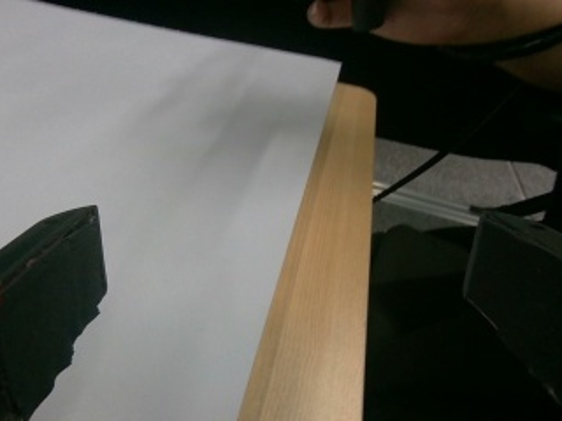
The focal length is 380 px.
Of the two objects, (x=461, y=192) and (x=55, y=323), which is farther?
(x=461, y=192)

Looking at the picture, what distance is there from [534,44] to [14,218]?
0.393 meters

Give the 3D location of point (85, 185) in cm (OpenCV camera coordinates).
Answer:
(-13.6, -1.8, 25.3)

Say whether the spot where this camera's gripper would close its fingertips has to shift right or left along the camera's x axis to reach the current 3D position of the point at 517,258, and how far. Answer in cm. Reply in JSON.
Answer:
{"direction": "right", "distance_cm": 4.8}

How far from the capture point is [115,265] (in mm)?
209

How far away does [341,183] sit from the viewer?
33.3 centimetres

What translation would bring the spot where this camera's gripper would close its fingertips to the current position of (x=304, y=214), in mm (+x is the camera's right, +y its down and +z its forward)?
(18, -4, 182)

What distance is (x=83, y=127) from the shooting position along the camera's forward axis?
0.999ft

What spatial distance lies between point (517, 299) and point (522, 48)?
0.305m

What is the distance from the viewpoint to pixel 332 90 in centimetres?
42.6

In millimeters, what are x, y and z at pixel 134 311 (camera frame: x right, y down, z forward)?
(-76, 52, 191)

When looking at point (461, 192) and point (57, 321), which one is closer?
point (57, 321)

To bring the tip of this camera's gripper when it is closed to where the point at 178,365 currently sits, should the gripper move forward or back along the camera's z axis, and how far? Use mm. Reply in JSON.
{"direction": "forward", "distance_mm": 61}

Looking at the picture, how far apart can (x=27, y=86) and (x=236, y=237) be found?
0.266 m

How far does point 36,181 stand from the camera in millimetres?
248

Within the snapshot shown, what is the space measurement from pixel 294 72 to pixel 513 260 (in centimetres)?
40.3

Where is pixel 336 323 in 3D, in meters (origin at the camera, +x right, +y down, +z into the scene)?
(0.032, 0.067, 0.229)

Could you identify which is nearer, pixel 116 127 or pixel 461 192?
pixel 116 127

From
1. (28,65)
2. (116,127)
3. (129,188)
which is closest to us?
(129,188)

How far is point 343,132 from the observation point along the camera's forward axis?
398mm

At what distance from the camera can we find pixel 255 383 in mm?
195

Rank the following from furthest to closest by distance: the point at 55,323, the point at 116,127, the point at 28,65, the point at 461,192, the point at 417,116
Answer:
the point at 461,192
the point at 417,116
the point at 28,65
the point at 116,127
the point at 55,323

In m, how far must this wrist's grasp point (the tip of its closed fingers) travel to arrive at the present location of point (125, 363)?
0.111

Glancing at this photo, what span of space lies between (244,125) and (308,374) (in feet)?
0.727

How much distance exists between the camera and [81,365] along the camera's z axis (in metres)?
0.166

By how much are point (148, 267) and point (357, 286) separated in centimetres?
13.2

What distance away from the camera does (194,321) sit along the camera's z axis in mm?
193
